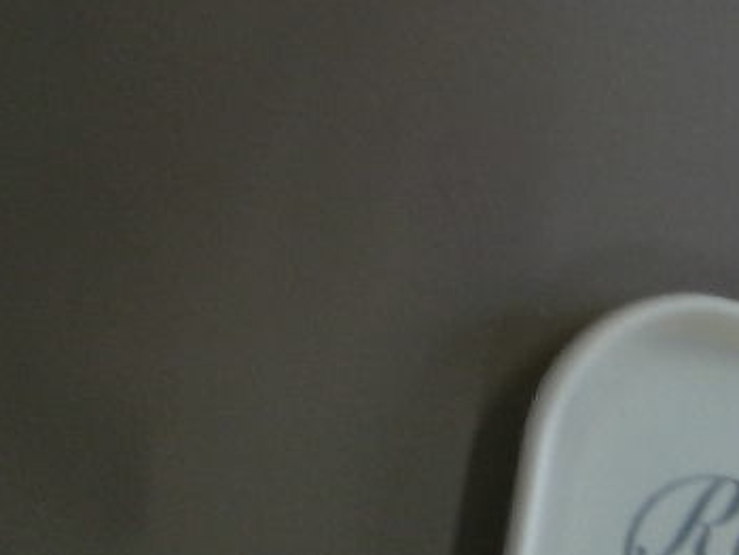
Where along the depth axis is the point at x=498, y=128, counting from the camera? Estimated at 208 mm.
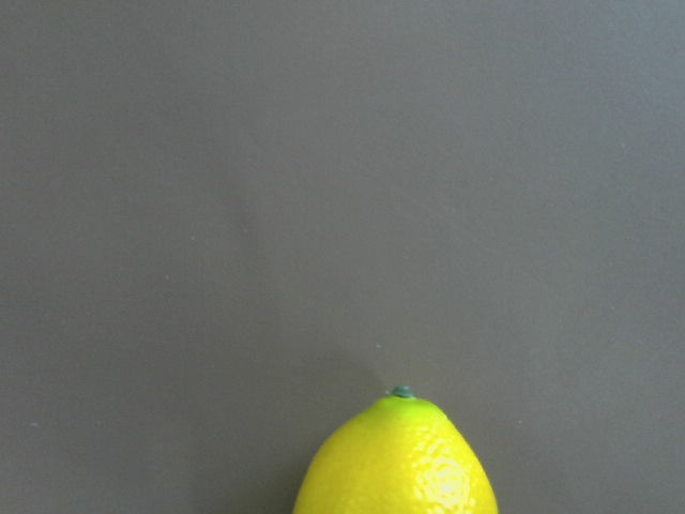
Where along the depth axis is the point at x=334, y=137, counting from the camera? Estimated at 181 mm.
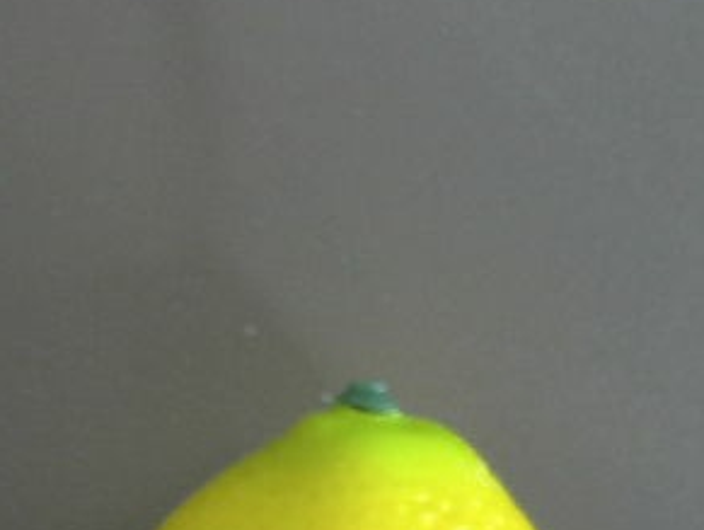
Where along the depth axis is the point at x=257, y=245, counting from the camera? Estimated at 160 mm.
